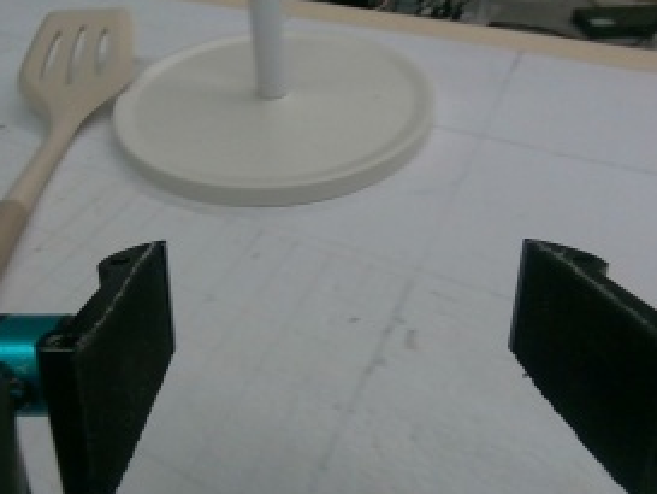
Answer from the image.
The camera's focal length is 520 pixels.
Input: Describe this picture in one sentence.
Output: Two black gripper fingers frame a scuffed white tabletop, with a slotted beige spatula and a round pale base with an upright pole farther back.
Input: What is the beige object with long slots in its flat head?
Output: It is a slotted spatula.
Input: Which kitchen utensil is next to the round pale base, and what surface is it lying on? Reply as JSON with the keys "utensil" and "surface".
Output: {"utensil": "spatula", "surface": "white tabletop"}
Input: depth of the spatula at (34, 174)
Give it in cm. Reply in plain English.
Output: The picture puts the spatula at (34, 174) at a depth of 28 cm.
